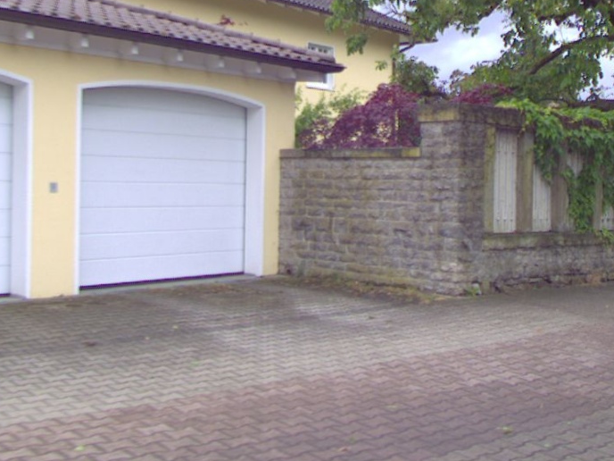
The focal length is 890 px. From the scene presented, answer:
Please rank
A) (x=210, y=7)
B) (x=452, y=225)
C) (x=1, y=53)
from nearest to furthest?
(x=1, y=53)
(x=452, y=225)
(x=210, y=7)

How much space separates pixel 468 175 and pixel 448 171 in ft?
0.78

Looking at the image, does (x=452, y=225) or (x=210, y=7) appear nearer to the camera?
(x=452, y=225)

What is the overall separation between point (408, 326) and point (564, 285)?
3679 mm

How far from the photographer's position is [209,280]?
10.8m

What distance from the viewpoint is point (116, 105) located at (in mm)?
10183

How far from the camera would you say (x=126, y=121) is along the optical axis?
405 inches

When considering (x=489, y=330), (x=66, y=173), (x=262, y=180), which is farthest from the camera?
(x=262, y=180)

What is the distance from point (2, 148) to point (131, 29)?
179 cm

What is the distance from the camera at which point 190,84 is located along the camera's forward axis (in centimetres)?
1054

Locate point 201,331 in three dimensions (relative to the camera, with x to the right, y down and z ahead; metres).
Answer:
(-0.90, 0.83, 7.70)

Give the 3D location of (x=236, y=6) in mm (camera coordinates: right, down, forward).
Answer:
(-1887, -5803, 23692)

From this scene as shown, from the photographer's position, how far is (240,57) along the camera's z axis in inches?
435

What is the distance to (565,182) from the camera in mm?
11258

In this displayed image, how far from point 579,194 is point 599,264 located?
3.27 feet

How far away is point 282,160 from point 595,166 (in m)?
4.14

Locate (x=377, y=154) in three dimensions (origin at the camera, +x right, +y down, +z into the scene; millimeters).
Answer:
(854, -887, 10640)

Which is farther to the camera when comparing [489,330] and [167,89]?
[167,89]

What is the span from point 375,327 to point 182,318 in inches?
69.9

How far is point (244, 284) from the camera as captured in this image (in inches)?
411

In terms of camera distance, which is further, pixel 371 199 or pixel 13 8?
pixel 371 199

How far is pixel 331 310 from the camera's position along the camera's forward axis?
28.8 feet

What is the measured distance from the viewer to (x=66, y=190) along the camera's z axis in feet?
30.7
